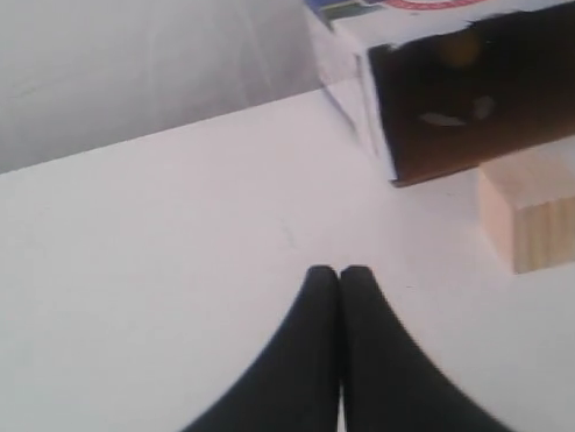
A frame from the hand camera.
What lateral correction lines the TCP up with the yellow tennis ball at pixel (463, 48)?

Right 11.5 centimetres

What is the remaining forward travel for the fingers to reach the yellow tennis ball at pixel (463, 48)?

40.0 centimetres

